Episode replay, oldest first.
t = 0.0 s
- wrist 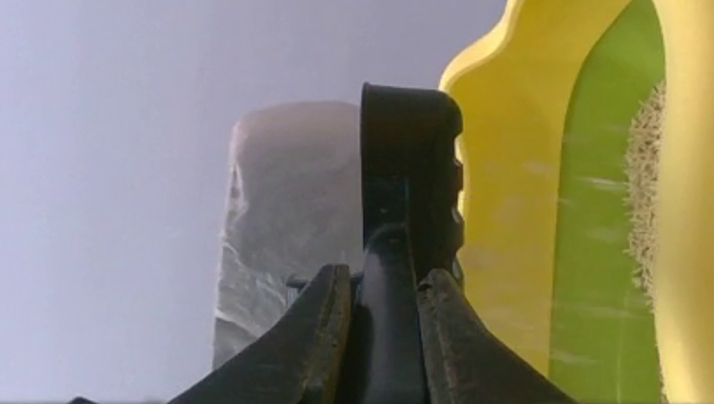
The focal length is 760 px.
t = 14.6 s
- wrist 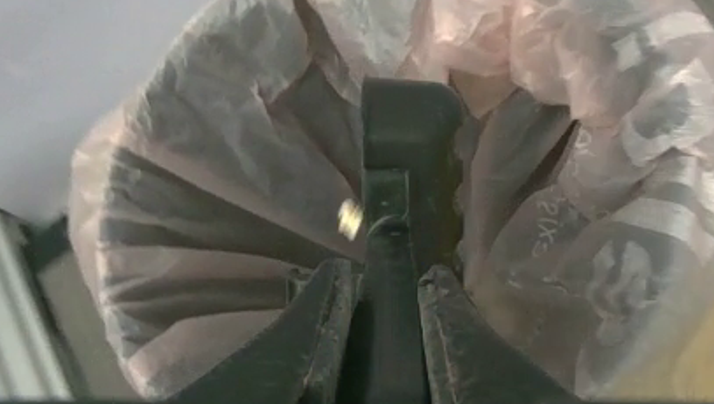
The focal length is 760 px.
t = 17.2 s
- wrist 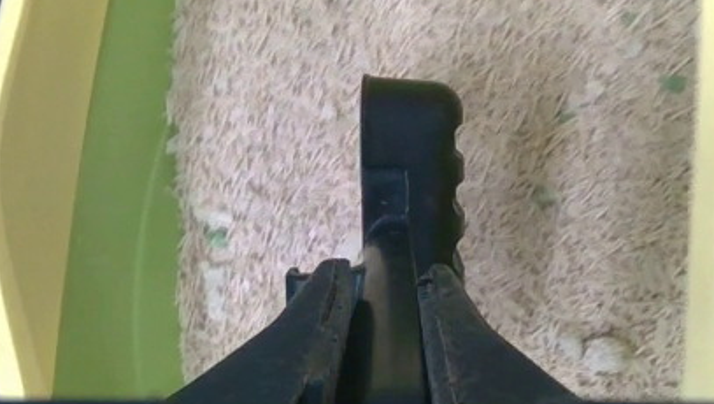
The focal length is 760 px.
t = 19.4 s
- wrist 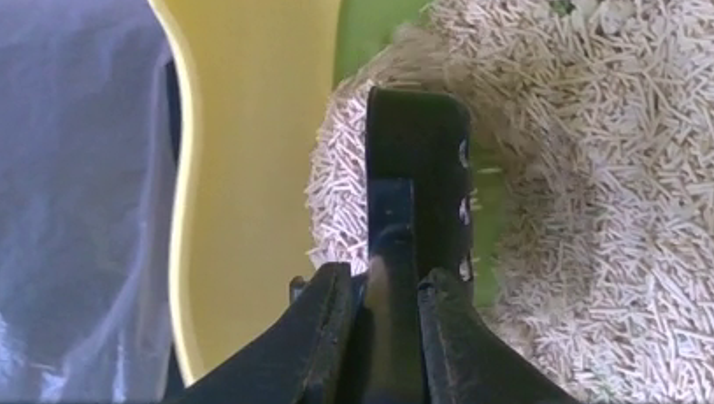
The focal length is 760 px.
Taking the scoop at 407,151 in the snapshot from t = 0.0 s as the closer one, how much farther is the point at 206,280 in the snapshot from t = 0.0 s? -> 69.4 cm, approximately.
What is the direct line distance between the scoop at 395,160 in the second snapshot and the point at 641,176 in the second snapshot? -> Best guess: 9.9 cm.
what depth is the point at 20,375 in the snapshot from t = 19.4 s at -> About 24.5 cm from the camera.
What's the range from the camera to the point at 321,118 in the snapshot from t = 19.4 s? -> About 28.6 cm from the camera.
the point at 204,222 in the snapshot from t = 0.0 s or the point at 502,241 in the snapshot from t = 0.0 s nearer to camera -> The point at 502,241 in the snapshot from t = 0.0 s, I think.
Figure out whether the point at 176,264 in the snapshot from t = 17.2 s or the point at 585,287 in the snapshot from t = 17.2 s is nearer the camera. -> The point at 585,287 in the snapshot from t = 17.2 s, I think.
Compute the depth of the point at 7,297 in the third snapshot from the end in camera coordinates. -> That's 64.8 cm.
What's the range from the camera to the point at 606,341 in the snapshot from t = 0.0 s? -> Looks like 41.2 cm.
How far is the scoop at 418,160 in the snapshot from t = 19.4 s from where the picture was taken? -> Looks like 19.4 cm.
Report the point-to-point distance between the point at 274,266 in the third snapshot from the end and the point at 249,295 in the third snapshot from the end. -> Around 3.3 cm.
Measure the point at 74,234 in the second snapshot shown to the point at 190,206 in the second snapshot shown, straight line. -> Around 4.9 cm.
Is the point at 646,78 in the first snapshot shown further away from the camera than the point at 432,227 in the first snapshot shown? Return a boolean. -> true
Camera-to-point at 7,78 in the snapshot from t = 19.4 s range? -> 26.5 cm or so.
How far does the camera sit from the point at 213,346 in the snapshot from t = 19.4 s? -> The point at 213,346 in the snapshot from t = 19.4 s sits about 25.7 cm away.
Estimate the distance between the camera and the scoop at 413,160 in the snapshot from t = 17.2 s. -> It's roughly 19.3 cm from the lens.
